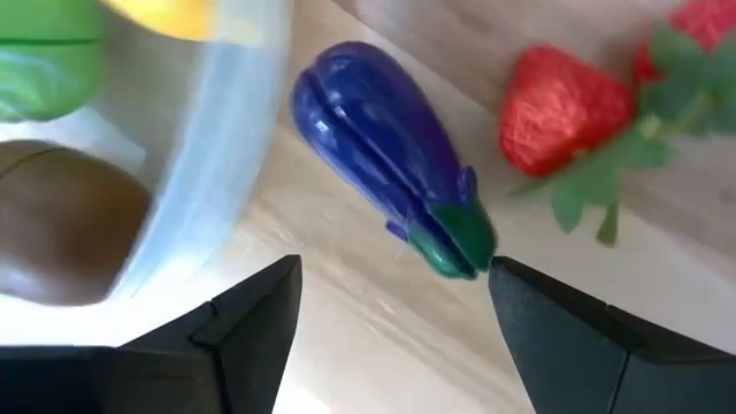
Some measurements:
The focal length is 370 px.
Prompt: Reading the picture upward from its lower edge, which comes last, the brown kiwi or the strawberry at (x=568, y=104)?
A. the strawberry
B. the brown kiwi
Response: A

Prompt: Suppose the image is a map with north at the bottom. Is the strawberry at (x=568, y=104) north of the brown kiwi?
A. no
B. yes
Response: A

Prompt: With x set to the brown kiwi's center column, would img[:, :x] contain the strawberry at (x=568, y=104)'s center?
A. yes
B. no
Response: B

Prompt: If this photo were mirrored side-to-side, on which side of centre would the brown kiwi be: left or right?
A. left
B. right
Response: B

